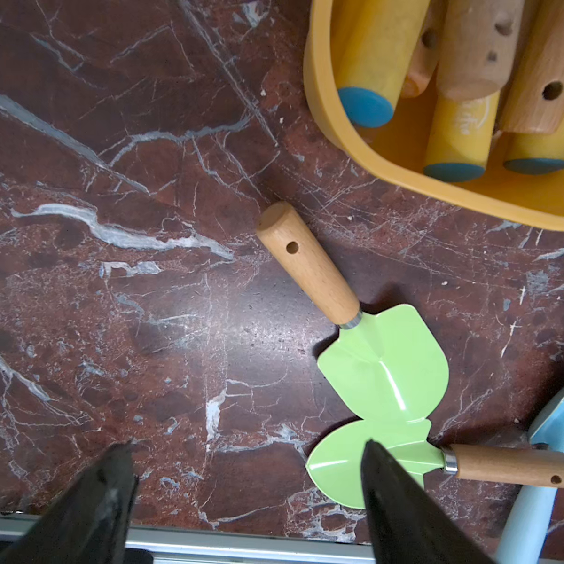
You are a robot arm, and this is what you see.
From the camera's view, which side of the shovel @ [383, 365] should you push, right or left, to slide it away from the wooden handle @ [285, 236]?
Answer:
left
If the wooden handle @ [285, 236] and the shovel @ [383, 365] were both pushed rightward across the camera's view, which of the wooden handle @ [285, 236] or the shovel @ [383, 365] would be in the lead?
Answer:
the shovel
